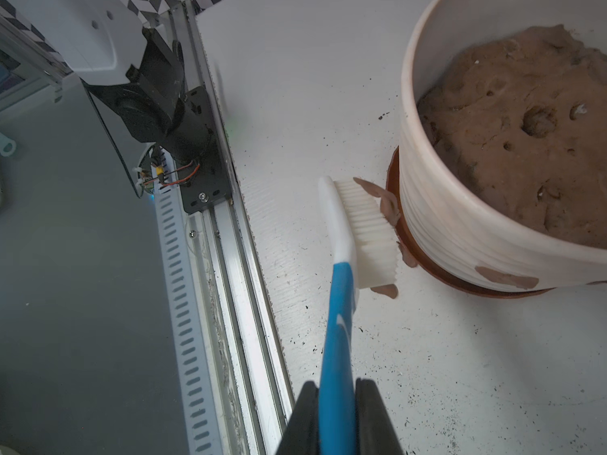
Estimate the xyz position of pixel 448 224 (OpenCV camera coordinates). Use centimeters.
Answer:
(8.8, -0.1, 16.0)

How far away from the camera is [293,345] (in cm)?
30.1

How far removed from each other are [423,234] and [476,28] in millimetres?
148

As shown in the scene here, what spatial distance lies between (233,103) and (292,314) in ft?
0.984

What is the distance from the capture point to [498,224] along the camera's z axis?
0.129 m

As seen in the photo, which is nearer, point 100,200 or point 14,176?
point 100,200

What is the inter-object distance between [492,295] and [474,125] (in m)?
0.160

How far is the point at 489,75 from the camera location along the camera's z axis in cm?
19.5

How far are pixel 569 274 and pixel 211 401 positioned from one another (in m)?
0.337

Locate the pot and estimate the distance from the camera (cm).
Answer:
(462,233), 15.5 cm

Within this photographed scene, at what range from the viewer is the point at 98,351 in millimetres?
358

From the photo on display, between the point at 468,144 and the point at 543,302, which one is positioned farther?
the point at 543,302

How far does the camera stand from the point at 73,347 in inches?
14.52

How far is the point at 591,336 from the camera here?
23.7cm

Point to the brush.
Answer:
(360, 228)

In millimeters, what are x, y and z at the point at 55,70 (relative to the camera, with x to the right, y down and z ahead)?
(-445, -263, 510)

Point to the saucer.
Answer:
(432, 267)

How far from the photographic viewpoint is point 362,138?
345mm

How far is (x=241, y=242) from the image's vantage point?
0.350m

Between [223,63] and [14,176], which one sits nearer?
[223,63]
